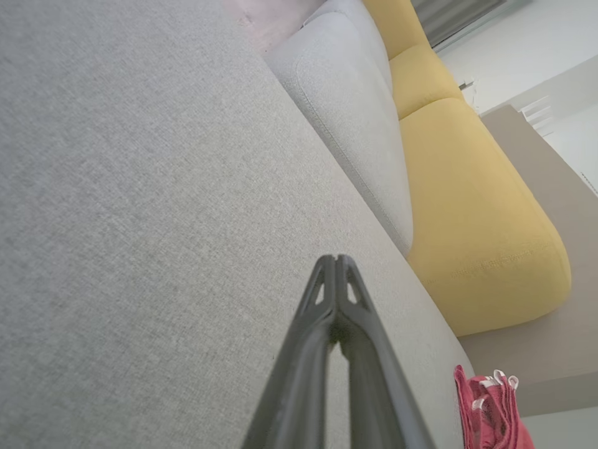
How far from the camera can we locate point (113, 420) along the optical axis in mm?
136

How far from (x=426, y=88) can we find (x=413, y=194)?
0.950 metres

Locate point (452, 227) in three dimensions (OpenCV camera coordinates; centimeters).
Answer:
(43.9, 0.7, 82.9)

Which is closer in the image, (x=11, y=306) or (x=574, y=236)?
(x=11, y=306)

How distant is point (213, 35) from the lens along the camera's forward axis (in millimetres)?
321

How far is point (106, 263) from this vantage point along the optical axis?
155mm

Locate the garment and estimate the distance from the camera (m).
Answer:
(493,412), 0.422 m

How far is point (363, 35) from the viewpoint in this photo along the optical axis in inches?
59.65

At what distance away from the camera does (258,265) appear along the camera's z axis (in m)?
0.227

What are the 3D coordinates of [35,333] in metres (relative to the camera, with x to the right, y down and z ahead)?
(-0.105, 0.044, 0.127)

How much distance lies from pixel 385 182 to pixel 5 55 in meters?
0.674

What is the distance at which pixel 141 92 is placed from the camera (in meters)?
0.212

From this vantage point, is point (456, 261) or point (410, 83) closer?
point (456, 261)

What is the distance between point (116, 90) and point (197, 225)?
0.095m

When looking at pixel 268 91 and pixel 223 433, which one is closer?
pixel 223 433

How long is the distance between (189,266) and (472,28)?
12.219 ft

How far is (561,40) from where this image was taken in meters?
1.720

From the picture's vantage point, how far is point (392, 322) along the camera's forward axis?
361mm
